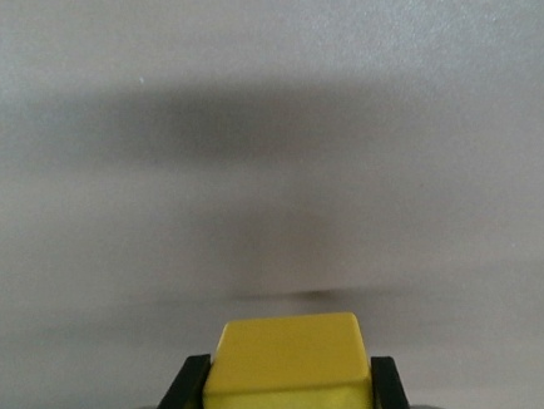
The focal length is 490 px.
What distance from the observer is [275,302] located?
210 millimetres

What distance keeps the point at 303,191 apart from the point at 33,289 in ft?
0.414

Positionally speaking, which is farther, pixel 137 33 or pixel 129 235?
pixel 129 235

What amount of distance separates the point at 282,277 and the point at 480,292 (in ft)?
0.277

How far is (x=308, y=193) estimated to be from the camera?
0.642 ft

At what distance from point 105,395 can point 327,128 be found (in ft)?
0.522

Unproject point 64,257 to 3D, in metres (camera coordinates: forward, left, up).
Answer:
(0.216, 0.088, -0.023)

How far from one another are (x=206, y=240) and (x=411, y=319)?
9.4 centimetres

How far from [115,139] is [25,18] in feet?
0.179

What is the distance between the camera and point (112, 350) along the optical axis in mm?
225

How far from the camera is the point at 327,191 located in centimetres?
19.5

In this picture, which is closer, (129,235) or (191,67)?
(191,67)

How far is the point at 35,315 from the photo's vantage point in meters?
0.225

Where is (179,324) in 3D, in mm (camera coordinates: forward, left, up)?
(218, 40, -52)

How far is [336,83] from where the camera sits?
0.183m

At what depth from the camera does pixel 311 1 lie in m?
0.177

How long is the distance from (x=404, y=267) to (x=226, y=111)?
96 mm

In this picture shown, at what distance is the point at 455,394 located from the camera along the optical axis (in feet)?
0.694

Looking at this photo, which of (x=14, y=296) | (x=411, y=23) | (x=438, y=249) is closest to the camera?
(x=411, y=23)

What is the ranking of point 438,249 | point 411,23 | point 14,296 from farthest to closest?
1. point 14,296
2. point 438,249
3. point 411,23

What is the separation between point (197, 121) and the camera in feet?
0.636

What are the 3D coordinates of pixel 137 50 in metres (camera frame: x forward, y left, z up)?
(0.189, 0.051, 0.058)
